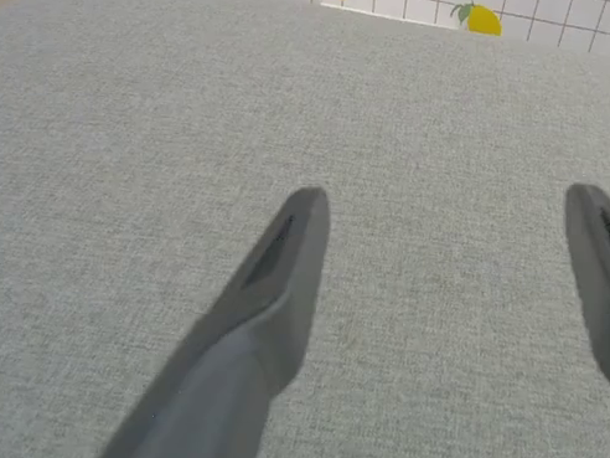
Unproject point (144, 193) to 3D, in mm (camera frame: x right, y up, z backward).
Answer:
(-65, 16, -266)

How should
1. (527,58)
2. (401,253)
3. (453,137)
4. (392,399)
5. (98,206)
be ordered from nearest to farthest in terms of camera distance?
(392,399), (401,253), (98,206), (453,137), (527,58)

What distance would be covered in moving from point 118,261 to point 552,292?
0.530 feet

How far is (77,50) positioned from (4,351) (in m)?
0.207

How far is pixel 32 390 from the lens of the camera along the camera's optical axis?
0.670ft

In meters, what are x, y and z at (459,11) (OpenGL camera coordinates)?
(0.230, 0.329, -0.865)

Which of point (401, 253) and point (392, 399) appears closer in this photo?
point (392, 399)

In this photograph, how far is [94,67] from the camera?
0.345 metres

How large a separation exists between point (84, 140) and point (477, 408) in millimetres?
208

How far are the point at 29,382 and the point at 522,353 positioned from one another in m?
0.157

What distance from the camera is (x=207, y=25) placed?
38.8cm

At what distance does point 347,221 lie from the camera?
251 mm

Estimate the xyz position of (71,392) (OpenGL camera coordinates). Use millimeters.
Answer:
(-69, -49, -203)

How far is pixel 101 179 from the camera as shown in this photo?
0.273m

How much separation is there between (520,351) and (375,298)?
0.055m

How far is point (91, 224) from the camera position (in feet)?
0.831

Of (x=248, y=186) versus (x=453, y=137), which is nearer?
(x=248, y=186)

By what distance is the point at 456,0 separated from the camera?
85.7 centimetres

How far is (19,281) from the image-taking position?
0.770 ft

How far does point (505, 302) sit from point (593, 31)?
772mm

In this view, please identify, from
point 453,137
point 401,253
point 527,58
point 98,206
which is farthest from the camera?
point 527,58

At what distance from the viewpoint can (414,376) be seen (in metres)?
0.201

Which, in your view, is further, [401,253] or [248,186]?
[248,186]
